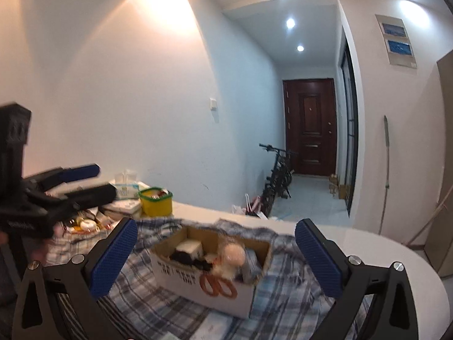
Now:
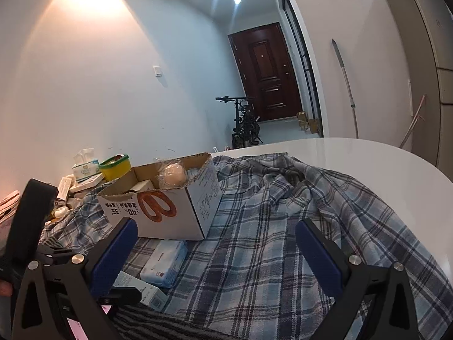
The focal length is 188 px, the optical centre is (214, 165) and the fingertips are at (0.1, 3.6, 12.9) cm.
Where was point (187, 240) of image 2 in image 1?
[234, 316]
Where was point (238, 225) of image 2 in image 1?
[281, 314]
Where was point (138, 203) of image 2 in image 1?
[199, 279]
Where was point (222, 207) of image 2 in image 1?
[264, 288]
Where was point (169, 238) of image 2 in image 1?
[217, 309]
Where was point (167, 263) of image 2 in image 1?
[217, 336]
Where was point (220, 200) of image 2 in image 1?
[263, 280]
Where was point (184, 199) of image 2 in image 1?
[248, 292]
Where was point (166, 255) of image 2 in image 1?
[216, 328]
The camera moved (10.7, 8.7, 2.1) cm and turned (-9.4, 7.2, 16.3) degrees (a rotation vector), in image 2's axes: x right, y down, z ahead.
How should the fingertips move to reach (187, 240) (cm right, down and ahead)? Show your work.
Match in image 1: (234, 316)
Lens distortion: too large to triangulate
Depth ≈ 27.2 cm
Right of the camera ≈ -4.2 cm
Down from the camera ≈ 11.6 cm
Offset = (right, down, depth) - fingertips = (-4.2, 11.6, 27.2) - (0.1, 3.6, 12.9) = (-4.3, 8.0, 14.3) cm
Between the fingers? no
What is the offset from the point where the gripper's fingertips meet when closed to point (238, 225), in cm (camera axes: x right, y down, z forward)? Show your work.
Match in image 1: (281, 314)
Lens distortion: too large to triangulate
Depth ≈ 25.3 cm
Right of the camera ≈ 3.3 cm
Down from the camera ≈ 8.5 cm
Offset = (right, down, depth) - fingertips = (3.3, 8.5, 25.3) - (0.1, 3.6, 12.9) = (3.2, 4.9, 12.4) cm
Between the fingers? no
